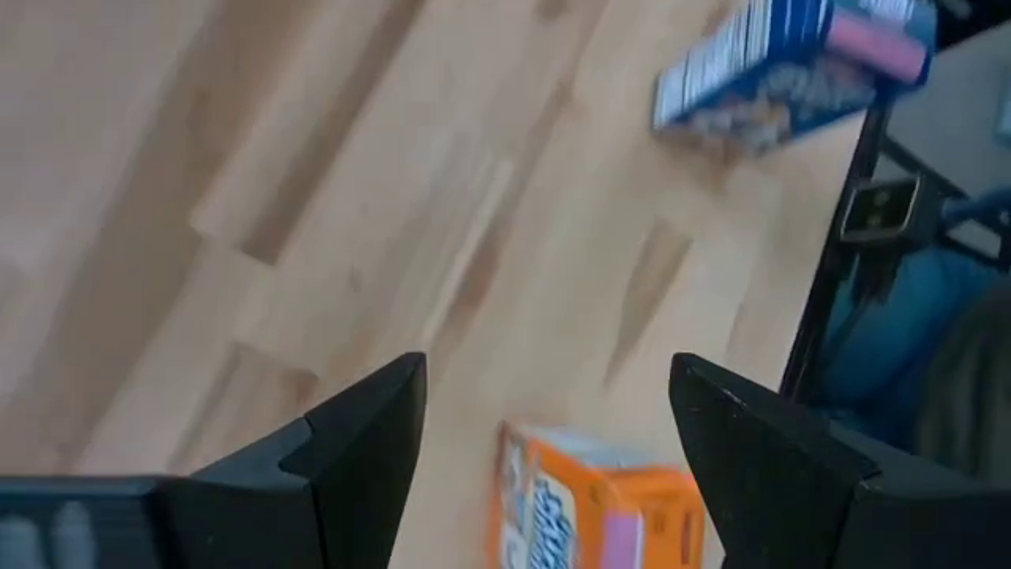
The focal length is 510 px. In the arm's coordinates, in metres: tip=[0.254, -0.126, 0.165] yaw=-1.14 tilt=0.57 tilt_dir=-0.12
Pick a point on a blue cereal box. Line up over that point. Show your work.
Blue cereal box: pixel (801, 60)
Spot straight below the gripper: (426, 364)
Gap right in the image ≈ 0.150 m
Gap up in the image ≈ 0.136 m
Image right, in the arm's axes = (cos(yaw), sin(yaw)) = (cos(-1.14), sin(-1.14)) = (0.418, -0.909)
Image up, in the arm's axes = (-sin(yaw), cos(yaw)) = (0.909, 0.418)
Move = gap right × image right + gap up × image up = 0.150 × (0.418, -0.909) + 0.136 × (0.909, 0.418) = (0.186, -0.080) m
Target = tip + move = (0.254, -0.126) + (0.186, -0.080) = (0.440, -0.206) m
Distance to move = √(0.186² + (-0.080)²) = 0.202 m
Lined up before the move (within 0.02 m)? 0.202 ≥ 0.02, so no
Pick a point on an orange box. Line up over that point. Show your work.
Orange box: pixel (597, 508)
Spot straight below the gripper: (426, 364)
Gap right in the image ≈ 0.043 m
Gap up in the image ≈ -0.048 m
Image right, in the arm's axes = (cos(yaw), sin(yaw)) = (cos(-1.14), sin(-1.14)) = (0.418, -0.909)
Image up, in the arm's axes = (-sin(yaw), cos(yaw)) = (0.909, 0.418)
Move = gap right × image right + gap up × image up = 0.043 × (0.418, -0.909) + (-0.048) × (0.909, 0.418) = (-0.026, -0.059) m
Target = tip + move = (0.254, -0.126) + (-0.026, -0.059) = (0.228, -0.185) m
Distance to move = √((-0.026)² + (-0.059)²) = 0.064 m
Lined up before the move (within 0.02 m)? 0.064 ≥ 0.02, so no
